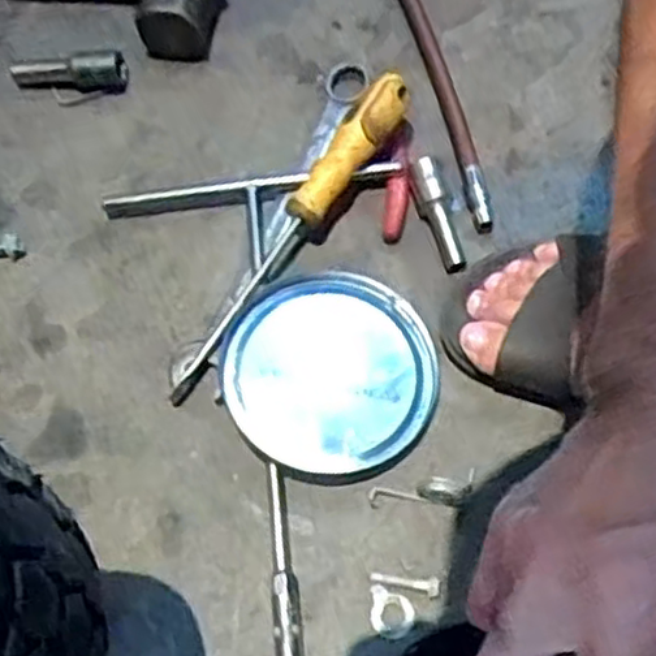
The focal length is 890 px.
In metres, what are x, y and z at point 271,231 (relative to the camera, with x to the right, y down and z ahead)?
(-0.036, -0.063, 0.595)

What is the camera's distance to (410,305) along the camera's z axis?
554 millimetres

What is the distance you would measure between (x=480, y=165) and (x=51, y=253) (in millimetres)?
292

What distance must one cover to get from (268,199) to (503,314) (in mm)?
182

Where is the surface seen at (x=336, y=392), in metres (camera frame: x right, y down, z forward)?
(0.006, 0.039, 0.537)

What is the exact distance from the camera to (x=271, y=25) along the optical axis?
26.95 inches

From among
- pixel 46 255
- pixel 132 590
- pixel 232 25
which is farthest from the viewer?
pixel 232 25

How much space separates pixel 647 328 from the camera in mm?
319

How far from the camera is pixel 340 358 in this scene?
0.546 meters

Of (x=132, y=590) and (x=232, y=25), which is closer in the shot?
(x=132, y=590)

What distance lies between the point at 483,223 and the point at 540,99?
0.401 feet

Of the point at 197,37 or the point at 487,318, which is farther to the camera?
the point at 197,37

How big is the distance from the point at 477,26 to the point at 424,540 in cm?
39.2

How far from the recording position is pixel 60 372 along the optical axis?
0.569m

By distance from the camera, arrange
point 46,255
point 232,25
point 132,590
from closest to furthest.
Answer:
point 132,590, point 46,255, point 232,25

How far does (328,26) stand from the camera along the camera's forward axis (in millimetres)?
686

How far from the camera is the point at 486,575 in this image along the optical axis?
328 mm

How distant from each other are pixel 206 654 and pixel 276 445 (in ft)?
0.400

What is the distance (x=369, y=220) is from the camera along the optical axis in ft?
1.971

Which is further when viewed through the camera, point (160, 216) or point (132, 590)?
point (160, 216)

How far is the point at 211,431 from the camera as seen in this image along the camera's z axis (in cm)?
54.3

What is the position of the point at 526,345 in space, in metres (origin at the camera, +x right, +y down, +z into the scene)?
(0.115, 0.010, 0.511)

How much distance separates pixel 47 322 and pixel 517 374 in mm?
299
